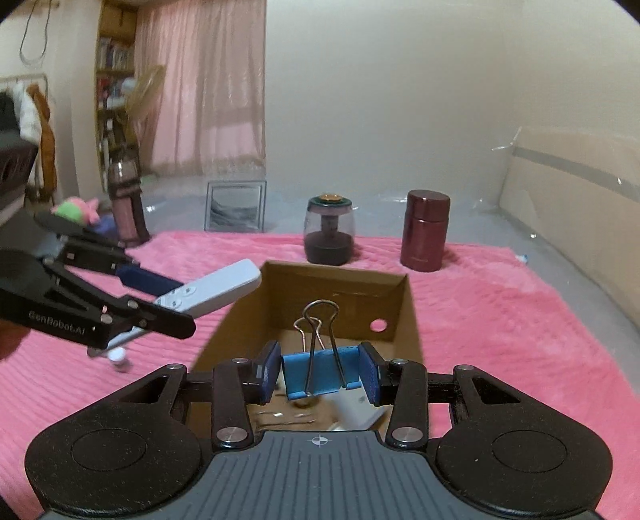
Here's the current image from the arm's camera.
When you look at this photo, can you tell me which of the two, pixel (301, 126) or pixel (195, 175), is positioned farther away from the camera that took it?
1: pixel (301, 126) 2: pixel (195, 175)
Answer:
2
I'd like to know the distance between pixel (219, 133) and pixel (195, 175).
1: 23 centimeters 2: 40 centimeters
Answer:
2
Can you tell me which is farther away, pixel (219, 133) or pixel (311, 43)?
1: pixel (219, 133) 2: pixel (311, 43)
Answer:
1
How far back from the lens is pixel (571, 335)?
1: 32 centimeters 2: 88 centimeters 3: 44 centimeters 4: 63 centimeters
Answer:
3
What distance separates pixel (401, 325) from the camera?
1: 22 centimeters 2: 41 centimeters 3: 12 centimeters
Answer:
2
Estimate how far from the lens pixel (381, 154) is.
1: 237 centimeters 2: 74 centimeters 3: 423 centimeters 4: 132 centimeters
Answer:
4
